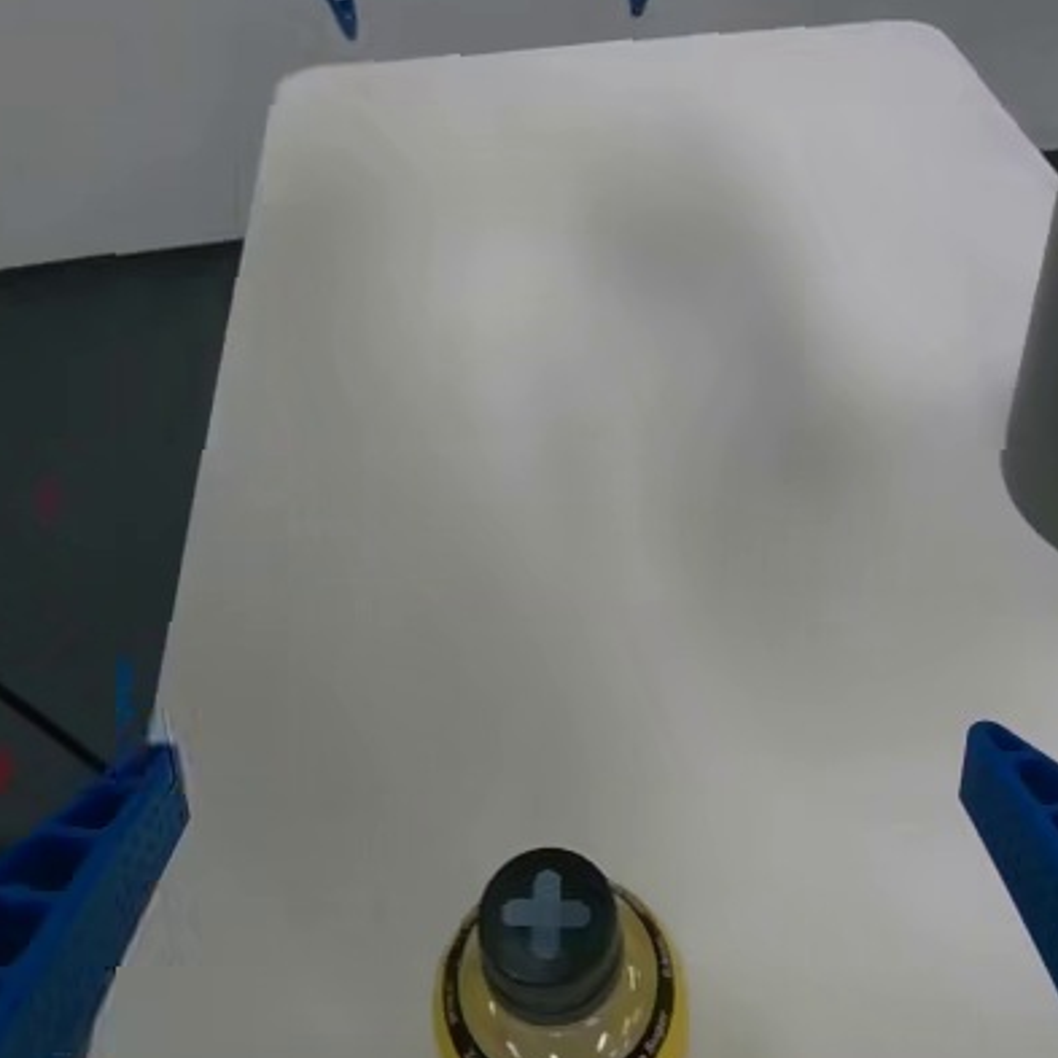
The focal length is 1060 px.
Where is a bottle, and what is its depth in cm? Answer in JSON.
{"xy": [563, 1027], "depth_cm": 22.9}
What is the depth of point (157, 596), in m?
1.499
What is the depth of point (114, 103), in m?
1.806
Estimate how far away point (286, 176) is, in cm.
81.7
